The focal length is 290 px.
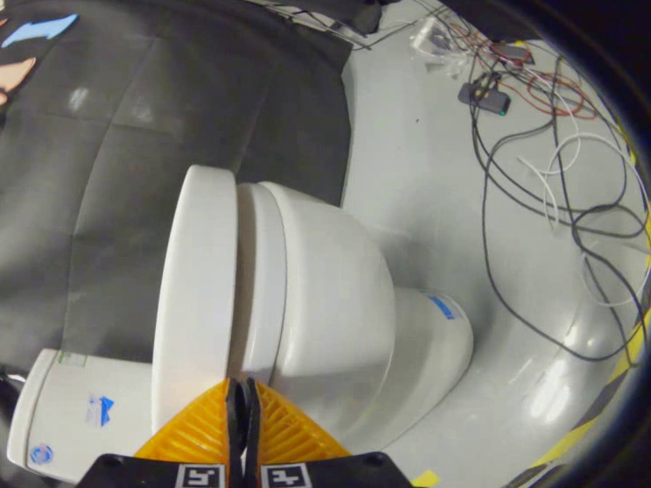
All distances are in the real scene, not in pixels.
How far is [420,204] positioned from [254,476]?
0.582m

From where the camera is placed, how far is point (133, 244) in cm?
55.7

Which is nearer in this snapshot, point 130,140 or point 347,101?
point 130,140

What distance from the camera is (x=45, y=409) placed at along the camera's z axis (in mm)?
198

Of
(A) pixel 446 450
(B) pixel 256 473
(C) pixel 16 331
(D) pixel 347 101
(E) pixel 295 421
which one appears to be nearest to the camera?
(B) pixel 256 473

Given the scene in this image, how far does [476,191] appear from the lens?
1.504ft

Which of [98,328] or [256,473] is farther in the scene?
[98,328]

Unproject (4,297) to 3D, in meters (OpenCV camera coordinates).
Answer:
(-0.808, 0.131, 0.371)

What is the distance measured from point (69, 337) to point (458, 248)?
92.6cm

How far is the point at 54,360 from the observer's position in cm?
30.7

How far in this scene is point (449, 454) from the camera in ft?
0.961

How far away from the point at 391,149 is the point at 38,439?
970mm

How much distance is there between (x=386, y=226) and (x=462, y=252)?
21.3 centimetres

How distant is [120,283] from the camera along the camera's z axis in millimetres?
551

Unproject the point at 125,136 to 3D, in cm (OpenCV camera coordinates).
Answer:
(-43.4, -31.1, 50.5)

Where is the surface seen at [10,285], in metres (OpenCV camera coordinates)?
(-0.779, 0.091, 0.382)

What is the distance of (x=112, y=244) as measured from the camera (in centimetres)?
53.0

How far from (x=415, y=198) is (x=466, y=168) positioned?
0.461ft

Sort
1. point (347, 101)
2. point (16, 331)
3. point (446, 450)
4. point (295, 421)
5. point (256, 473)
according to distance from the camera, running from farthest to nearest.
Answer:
point (347, 101) > point (16, 331) > point (446, 450) > point (295, 421) > point (256, 473)

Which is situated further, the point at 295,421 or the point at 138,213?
the point at 138,213

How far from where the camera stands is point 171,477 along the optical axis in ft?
0.140

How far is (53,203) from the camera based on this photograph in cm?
43.6

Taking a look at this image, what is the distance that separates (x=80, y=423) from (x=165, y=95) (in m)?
0.806
